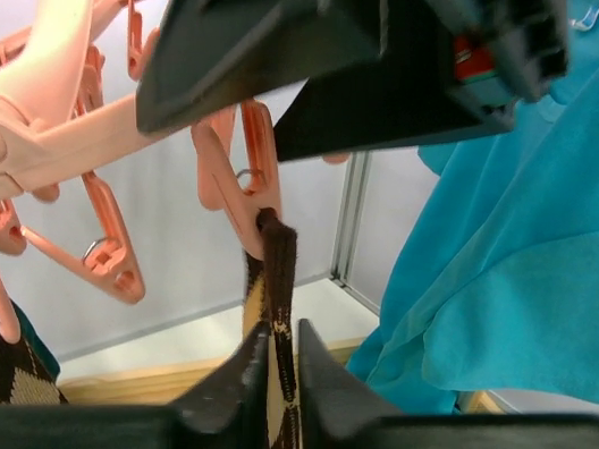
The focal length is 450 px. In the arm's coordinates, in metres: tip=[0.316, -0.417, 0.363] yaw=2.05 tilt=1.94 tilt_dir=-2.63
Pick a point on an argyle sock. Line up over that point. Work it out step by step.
Argyle sock: at (278, 255)
Going straight down, the gripper lands at: (279, 329)
Gap right in the picture ≈ -0.002 m
Gap up in the picture ≈ 0.013 m
Picture right, in the arm's axes = (cos(yaw), sin(yaw)) = (cos(2.05), sin(2.05)) = (-0.461, 0.887)
Picture up, in the arm's axes = (-sin(yaw), cos(yaw)) = (-0.887, -0.461)
Move = gap right × picture right + gap up × picture up = -0.002 × (-0.461, 0.887) + 0.013 × (-0.887, -0.461) = (-0.011, -0.008) m
Goal = tip + move = (0.316, -0.417) + (-0.011, -0.008) = (0.305, -0.425) m
Length of the move = √((-0.011)² + (-0.008)²) = 0.014 m
Lined up already (within 0.02 m)? 0.014 < 0.02, so yes
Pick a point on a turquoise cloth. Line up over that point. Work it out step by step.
Turquoise cloth: at (516, 251)
Going straight down, the gripper lands at: (279, 329)
Gap right in the picture ≈ 0.167 m
Gap up in the picture ≈ 0.155 m
Picture right, in the arm's axes = (cos(yaw), sin(yaw)) = (cos(2.05), sin(2.05)) = (-0.461, 0.887)
Picture up, in the arm's axes = (-sin(yaw), cos(yaw)) = (-0.887, -0.461)
Move = gap right × picture right + gap up × picture up = 0.167 × (-0.461, 0.887) + 0.155 × (-0.887, -0.461) = (-0.214, 0.077) m
Goal = tip + move = (0.316, -0.417) + (-0.214, 0.077) = (0.102, -0.340) m
Length of the move = √((-0.214)² + 0.077²) = 0.227 m
Lined up already (within 0.02 m)? 0.227 ≥ 0.02, so no
